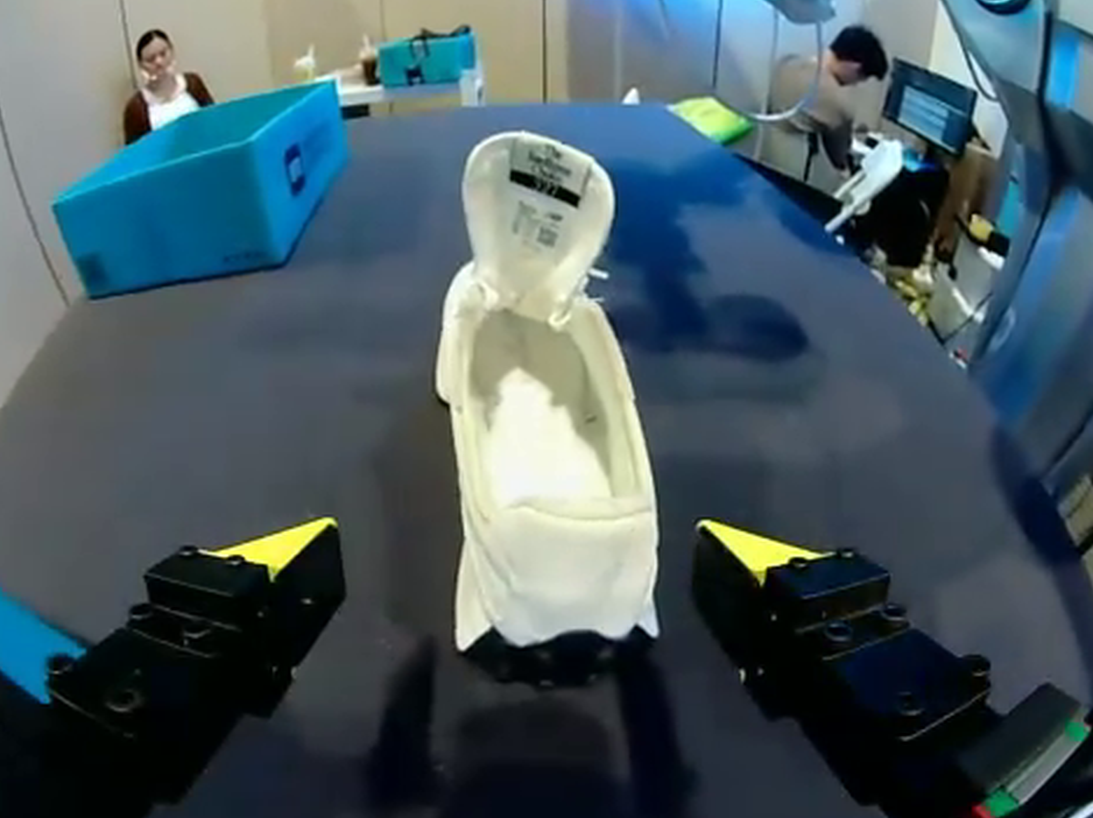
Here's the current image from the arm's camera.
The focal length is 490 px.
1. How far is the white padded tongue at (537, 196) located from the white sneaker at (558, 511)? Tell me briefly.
Approximately 14.3 cm.
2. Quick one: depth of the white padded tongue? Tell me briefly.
21.8 cm from the camera.
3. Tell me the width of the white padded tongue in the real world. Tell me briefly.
6.7 cm wide.
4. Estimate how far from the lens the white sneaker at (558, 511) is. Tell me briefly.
Looks like 12.9 cm.
